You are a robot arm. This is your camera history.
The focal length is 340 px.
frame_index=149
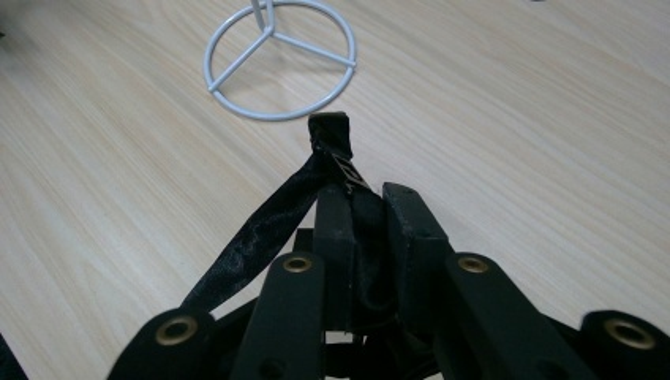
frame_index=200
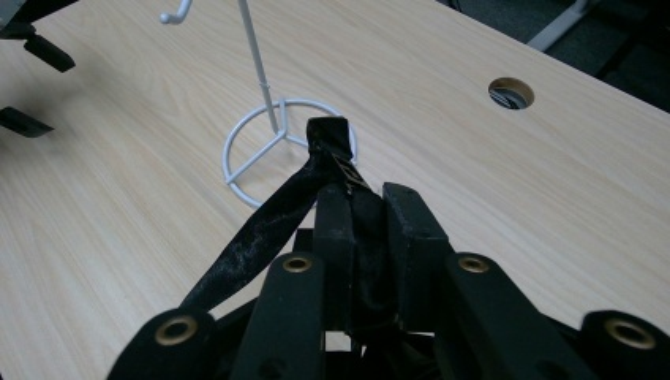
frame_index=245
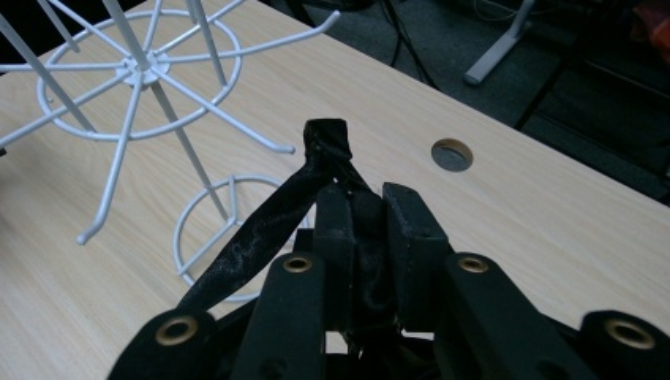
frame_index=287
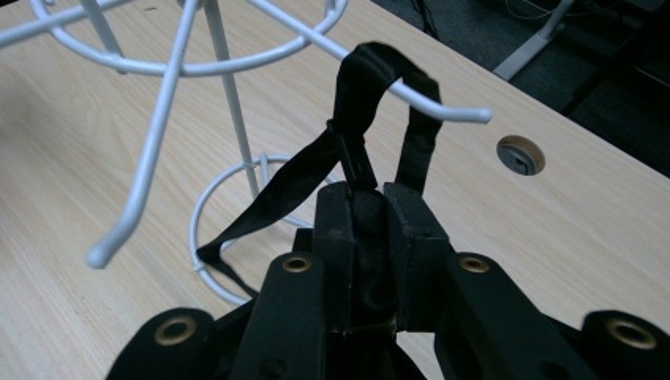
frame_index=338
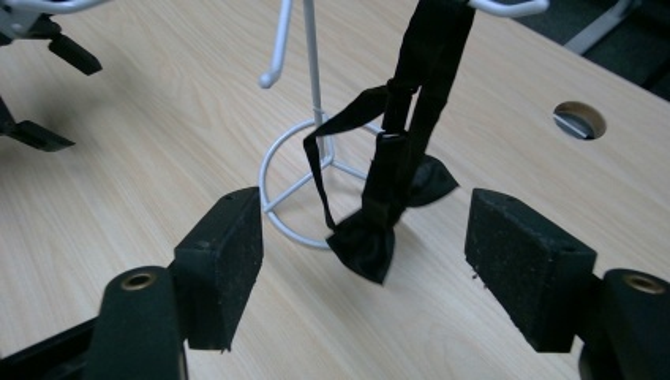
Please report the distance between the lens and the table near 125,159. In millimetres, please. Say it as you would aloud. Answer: three hundred thirty-six millimetres
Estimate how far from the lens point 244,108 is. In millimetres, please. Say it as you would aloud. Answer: three hundred sixty millimetres
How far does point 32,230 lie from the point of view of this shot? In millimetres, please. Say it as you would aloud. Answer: three hundred two millimetres
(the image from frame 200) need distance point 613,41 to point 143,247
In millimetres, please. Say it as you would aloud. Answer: one thousand six hundred eighty-seven millimetres
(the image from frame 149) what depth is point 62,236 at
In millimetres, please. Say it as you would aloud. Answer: two hundred fifty-four millimetres
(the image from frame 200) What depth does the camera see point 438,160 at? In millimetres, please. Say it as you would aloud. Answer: three hundred forty millimetres
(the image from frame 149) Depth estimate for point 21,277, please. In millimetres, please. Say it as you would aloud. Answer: two hundred forty-four millimetres
